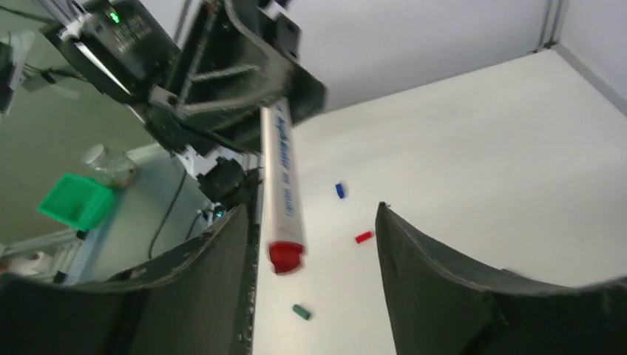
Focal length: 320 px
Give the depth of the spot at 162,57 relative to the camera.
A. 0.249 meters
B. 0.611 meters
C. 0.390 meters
A
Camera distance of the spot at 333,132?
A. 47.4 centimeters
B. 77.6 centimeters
B
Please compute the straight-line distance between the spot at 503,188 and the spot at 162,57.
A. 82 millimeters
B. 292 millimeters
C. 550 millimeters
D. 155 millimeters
C
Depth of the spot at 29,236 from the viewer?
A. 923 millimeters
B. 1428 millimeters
A
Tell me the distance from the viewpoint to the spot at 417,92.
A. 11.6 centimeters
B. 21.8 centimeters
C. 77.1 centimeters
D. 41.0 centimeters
C
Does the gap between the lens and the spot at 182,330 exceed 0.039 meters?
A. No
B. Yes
B
